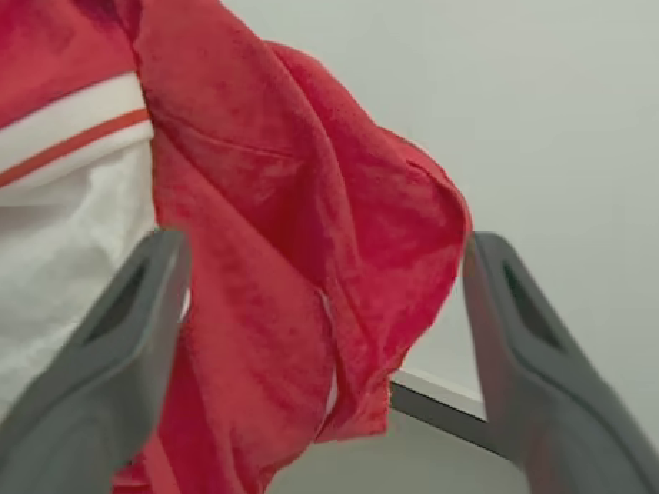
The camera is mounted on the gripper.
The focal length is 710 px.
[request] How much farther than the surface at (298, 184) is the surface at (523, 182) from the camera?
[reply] Approximately 524 millimeters.
